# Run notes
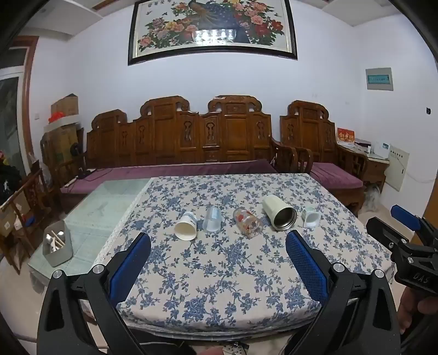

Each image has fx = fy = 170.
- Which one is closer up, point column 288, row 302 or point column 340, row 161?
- That's point column 288, row 302.
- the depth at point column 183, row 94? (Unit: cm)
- Estimated at 146.6 cm.
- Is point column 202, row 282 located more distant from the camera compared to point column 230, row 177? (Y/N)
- N
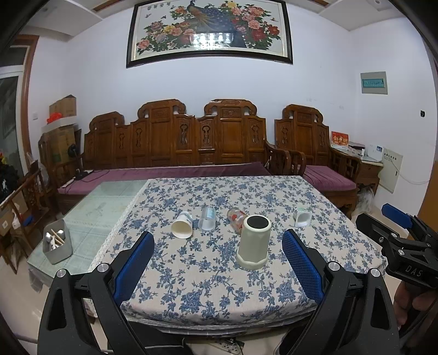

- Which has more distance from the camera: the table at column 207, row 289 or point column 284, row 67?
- Point column 284, row 67.
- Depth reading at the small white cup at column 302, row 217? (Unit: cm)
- Estimated at 55.9 cm.
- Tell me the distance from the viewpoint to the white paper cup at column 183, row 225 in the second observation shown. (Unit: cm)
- Roughly 51.7 cm from the viewpoint.
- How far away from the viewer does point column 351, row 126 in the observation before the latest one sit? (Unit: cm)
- 148.5 cm.
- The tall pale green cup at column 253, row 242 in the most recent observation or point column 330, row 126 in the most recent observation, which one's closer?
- It looks like the tall pale green cup at column 253, row 242 in the most recent observation is nearer.
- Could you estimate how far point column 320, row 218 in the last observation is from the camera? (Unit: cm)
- Roughly 60.6 cm from the viewpoint.
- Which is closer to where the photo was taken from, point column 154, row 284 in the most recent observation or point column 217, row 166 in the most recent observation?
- Point column 154, row 284 in the most recent observation is closer to the camera.
